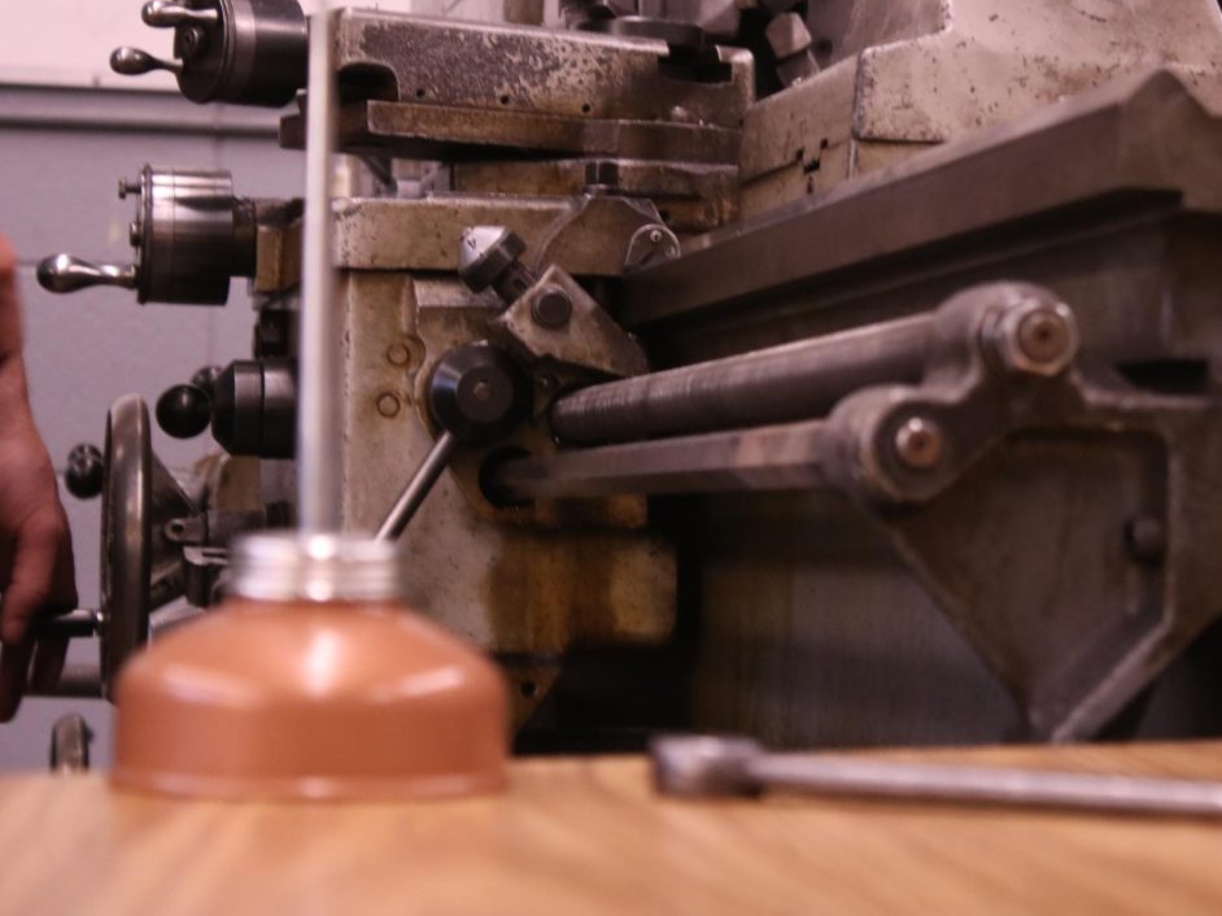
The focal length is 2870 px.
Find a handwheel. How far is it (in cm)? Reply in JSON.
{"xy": [126, 539], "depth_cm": 165.5}
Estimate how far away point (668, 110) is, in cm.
172.9
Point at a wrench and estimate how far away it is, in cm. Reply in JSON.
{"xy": [934, 783], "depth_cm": 90.9}
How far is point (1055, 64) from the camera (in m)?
1.564
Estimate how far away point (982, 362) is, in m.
1.118
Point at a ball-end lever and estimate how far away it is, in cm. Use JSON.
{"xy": [83, 274], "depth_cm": 174.2}
